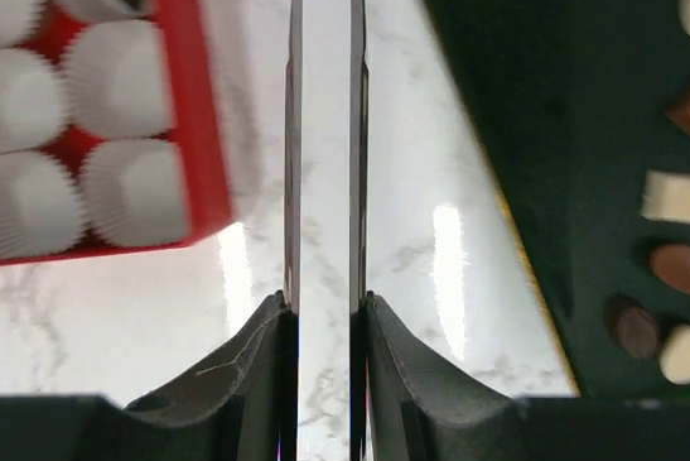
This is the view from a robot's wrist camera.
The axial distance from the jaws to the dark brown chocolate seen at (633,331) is 2.4 in.
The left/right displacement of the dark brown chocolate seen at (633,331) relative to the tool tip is 7.0 in to the right.
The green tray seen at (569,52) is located 8.8 in from the end effector's fingertips.
